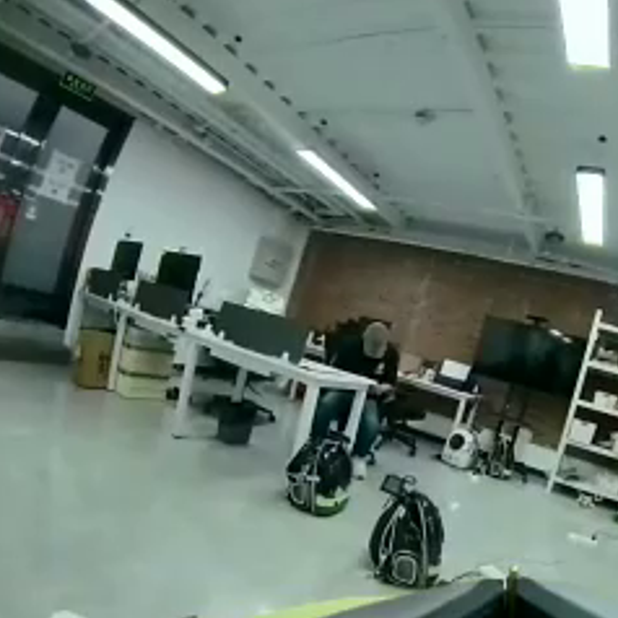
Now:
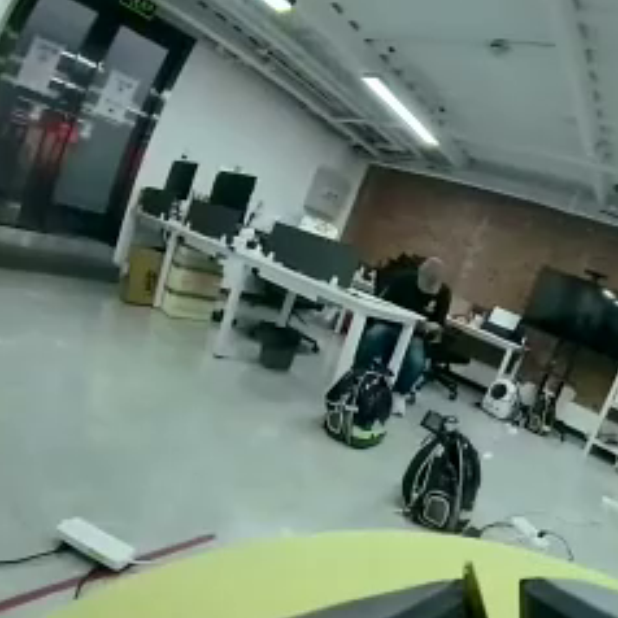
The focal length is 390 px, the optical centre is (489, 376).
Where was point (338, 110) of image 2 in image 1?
[277, 180]
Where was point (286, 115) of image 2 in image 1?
[227, 188]
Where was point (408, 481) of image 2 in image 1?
[375, 544]
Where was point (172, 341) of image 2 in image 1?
[129, 423]
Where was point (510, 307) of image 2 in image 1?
[459, 358]
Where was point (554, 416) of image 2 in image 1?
[514, 459]
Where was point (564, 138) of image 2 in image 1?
[493, 194]
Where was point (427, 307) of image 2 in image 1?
[376, 370]
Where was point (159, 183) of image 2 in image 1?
[105, 263]
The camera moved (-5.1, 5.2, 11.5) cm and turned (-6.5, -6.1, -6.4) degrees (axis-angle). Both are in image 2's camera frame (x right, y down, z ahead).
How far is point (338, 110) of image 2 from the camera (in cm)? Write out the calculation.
In image 1: (277, 180)
Lens distortion: too large to triangulate
Depth by eye: about 398.6 cm
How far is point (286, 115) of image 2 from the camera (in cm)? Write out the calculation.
In image 1: (227, 188)
Lens distortion: too large to triangulate
Depth by eye: about 387.8 cm
